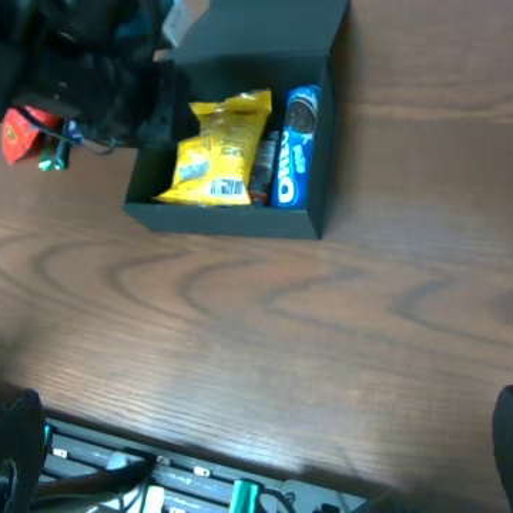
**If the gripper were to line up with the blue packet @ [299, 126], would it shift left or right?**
Easy: right.

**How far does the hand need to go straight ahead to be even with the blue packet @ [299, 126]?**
Looks like 432 millimeters.

